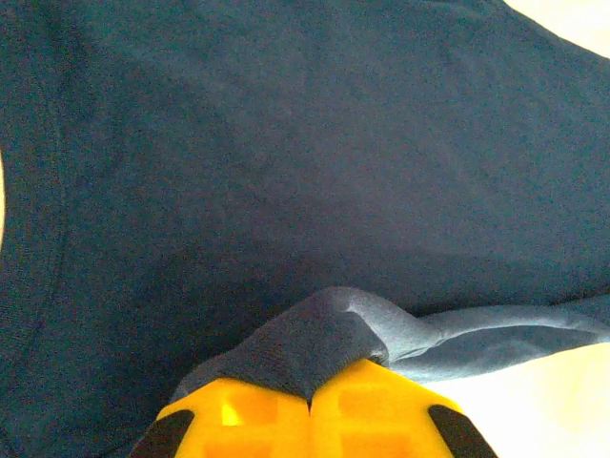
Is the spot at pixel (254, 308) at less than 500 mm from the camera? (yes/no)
Yes

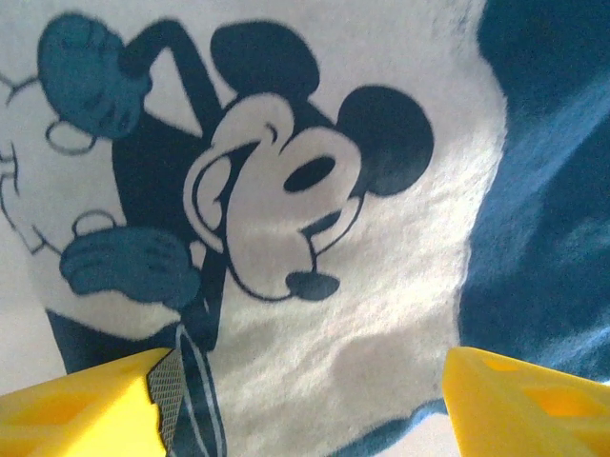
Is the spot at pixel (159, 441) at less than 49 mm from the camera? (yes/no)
No

